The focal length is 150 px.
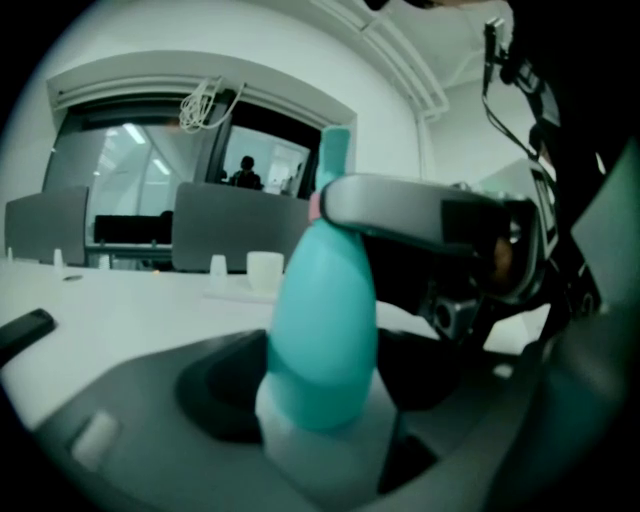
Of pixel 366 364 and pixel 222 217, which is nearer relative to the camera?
pixel 366 364

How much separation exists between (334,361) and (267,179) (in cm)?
122.2

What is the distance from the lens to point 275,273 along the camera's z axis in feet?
1.025

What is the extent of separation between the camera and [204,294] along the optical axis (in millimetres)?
246

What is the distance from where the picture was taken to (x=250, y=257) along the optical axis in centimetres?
29.5

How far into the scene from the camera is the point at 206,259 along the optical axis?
0.351 m

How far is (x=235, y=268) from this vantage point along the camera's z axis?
393mm

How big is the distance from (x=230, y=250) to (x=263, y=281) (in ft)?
0.552

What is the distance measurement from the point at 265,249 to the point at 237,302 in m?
0.212

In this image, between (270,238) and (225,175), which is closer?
(270,238)

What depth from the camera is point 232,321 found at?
0.188 meters

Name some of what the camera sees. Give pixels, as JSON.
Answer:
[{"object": "teal spray bottle", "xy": [321, 330]}]

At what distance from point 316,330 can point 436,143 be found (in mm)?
2438

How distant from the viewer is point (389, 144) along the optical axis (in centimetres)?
99.2

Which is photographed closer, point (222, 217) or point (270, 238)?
point (222, 217)

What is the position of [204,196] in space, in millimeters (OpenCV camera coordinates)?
(-312, -160, 324)

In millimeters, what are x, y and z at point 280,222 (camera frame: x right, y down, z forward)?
(-127, -104, 442)

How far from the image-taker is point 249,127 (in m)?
0.812
